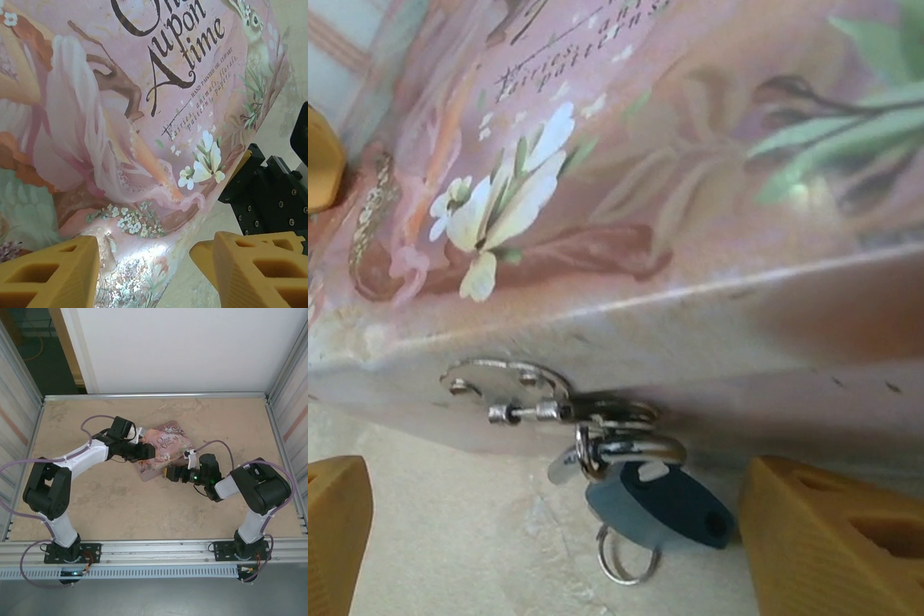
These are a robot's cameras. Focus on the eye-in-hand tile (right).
Query: gripper-frame offset to the tiny padlock at (666,510)? A rough figure will do.
Result: Right 2 centimeters / down 1 centimeter / forward 1 centimeter
Query: Fingertips to the silver hasp at (512,385): how far? A rough figure will do.
Result: 3 centimeters
Query: In which direction and by how much should the end effector translate sideways to align with the metal shackle at (629,444)? A rough figure will do.
Result: Right 1 centimeter
